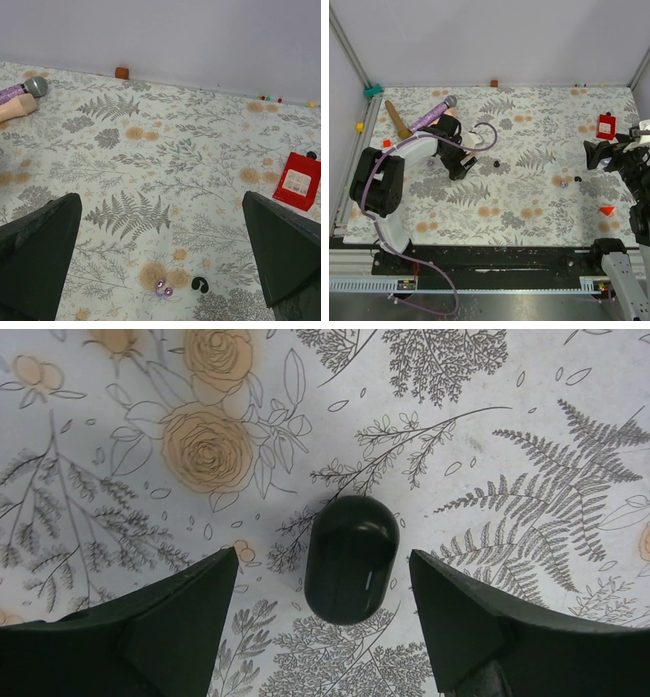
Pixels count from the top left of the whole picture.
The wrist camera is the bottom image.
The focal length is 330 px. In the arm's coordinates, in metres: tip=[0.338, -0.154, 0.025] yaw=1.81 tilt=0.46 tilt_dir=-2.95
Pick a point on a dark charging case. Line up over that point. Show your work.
Dark charging case: pixel (351, 559)
Where the gripper would land: (321, 558)
Offset right in the image ~ 0.012 m
Offset up in the image ~ 0.003 m
Image right, in the arm's axes = (cos(yaw), sin(yaw)) = (cos(1.81), sin(1.81)) = (-0.237, 0.972)
Image up, in the arm's axes = (-sin(yaw), cos(yaw)) = (-0.972, -0.237)
Move = offset right * image right + offset up * image up = 0.012 * (-0.237, 0.972) + 0.003 * (-0.972, -0.237) = (-0.006, 0.011) m
Goal = tip + move = (0.338, -0.154) + (-0.006, 0.011) = (0.332, -0.143) m
Distance to move = sqrt((-0.006)**2 + 0.011**2) = 0.013 m
Lined up before the move (within 0.02 m)? 0.013 < 0.02, so yes
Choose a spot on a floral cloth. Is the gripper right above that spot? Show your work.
Floral cloth: pixel (498, 421)
Where the gripper would land: (321, 558)
Offset right in the image ~ 0.076 m
Offset up in the image ~ 0.059 m
Image right, in the arm's axes = (cos(yaw), sin(yaw)) = (cos(1.81), sin(1.81)) = (-0.237, 0.972)
Image up, in the arm's axes = (-sin(yaw), cos(yaw)) = (-0.972, -0.237)
Move = offset right * image right + offset up * image up = 0.076 * (-0.237, 0.972) + 0.059 * (-0.972, -0.237) = (-0.075, 0.060) m
Goal = tip + move = (0.338, -0.154) + (-0.075, 0.060) = (0.263, -0.094) m
Distance to move = sqrt((-0.075)**2 + 0.060**2) = 0.096 m
Lined up (within 0.02 m)? 0.096 >= 0.02, so no
